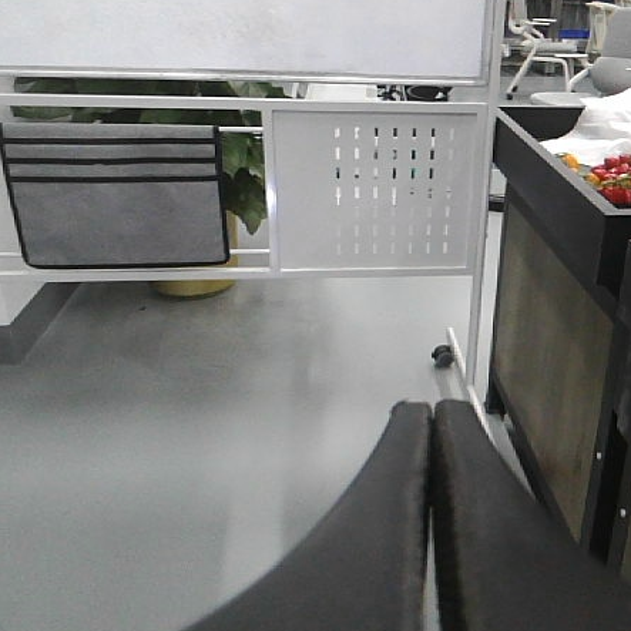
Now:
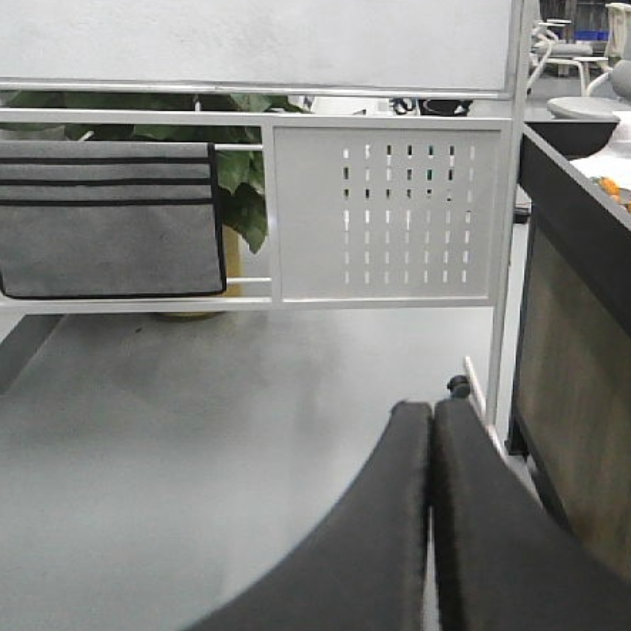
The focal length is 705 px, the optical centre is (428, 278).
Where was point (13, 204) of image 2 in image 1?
[38, 180]
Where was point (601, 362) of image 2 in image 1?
[562, 314]
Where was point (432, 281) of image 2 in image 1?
[416, 252]
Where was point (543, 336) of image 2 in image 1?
[516, 300]
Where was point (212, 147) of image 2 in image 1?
[217, 129]
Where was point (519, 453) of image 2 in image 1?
[496, 411]
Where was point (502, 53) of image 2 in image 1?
[476, 44]
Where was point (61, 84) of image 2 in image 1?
[82, 72]
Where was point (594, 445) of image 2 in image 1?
[557, 388]
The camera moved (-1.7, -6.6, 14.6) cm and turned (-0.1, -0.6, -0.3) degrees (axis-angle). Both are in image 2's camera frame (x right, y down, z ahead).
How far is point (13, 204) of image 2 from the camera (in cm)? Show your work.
In image 1: (38, 180)
Lens distortion: small
With the camera's turn undone = (38, 180) rotated by (0.1, 0.6, 0.3) degrees = (48, 177)
Disparity in x = 48 − 13 = 35 px
Pixels from centre = 48 − 428 = -380 px
Depth = (focal length × move right − pixels from centre × move ahead) ÷ disparity = (705 × (-1.7) − (-380) × 14.6) ÷ 35 = (-1198.5 − (-5548)) ÷ 35 = 4349.5 ÷ 35 = 124.3 cm
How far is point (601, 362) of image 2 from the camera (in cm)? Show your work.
In image 1: (562, 314)
Lens distortion: small
With the camera's turn undone = (562, 314) rotated by (0.1, 0.6, 0.3) degrees = (569, 314)
Disparity in y = 314 − 362 = -48 px
Pixels from centre = 314 − 278 = 36 px
Depth = (focal length × move down − pixels from centre × move ahead) ÷ disparity = (705 × (-6.6) − 36 × 14.6) ÷ (-48) = (-4653 − 525.6) ÷ (-48) = -5178.6 ÷ (-48) = 107.9 cm
